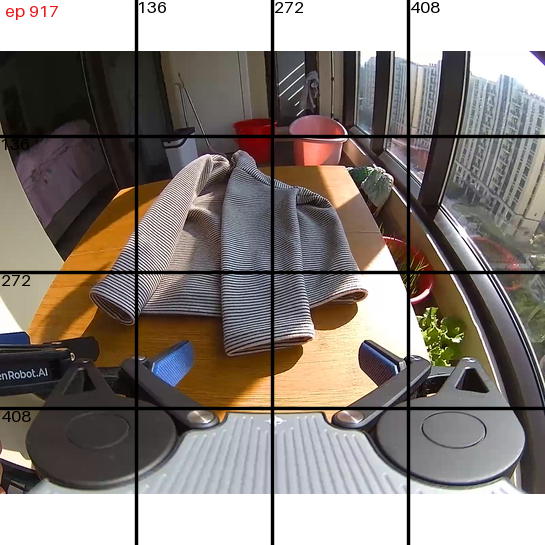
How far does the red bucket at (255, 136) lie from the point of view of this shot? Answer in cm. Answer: 162.2
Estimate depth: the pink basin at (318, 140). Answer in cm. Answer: 137.0
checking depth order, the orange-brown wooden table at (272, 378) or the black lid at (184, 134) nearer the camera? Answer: orange-brown wooden table
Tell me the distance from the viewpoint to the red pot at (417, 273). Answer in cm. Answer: 80.2
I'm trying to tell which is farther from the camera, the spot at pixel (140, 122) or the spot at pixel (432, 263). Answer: spot at pixel (140, 122)
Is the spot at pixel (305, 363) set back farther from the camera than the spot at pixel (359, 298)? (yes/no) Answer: no
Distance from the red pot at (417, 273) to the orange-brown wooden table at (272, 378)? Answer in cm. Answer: 77.7
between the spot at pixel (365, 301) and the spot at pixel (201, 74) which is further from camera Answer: spot at pixel (201, 74)
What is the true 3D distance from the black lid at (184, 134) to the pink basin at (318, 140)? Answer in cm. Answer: 89.5
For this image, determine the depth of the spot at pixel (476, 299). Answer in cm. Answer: 61.4
